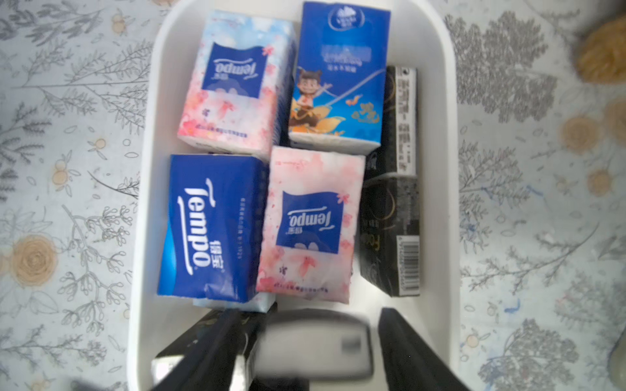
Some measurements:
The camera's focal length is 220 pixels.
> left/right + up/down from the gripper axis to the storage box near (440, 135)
Move the gripper 0.069 m right and 0.062 m up.
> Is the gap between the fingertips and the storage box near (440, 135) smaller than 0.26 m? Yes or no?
yes
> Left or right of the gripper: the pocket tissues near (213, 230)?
The answer is left.
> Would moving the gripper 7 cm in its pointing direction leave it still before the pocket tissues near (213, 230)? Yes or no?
no
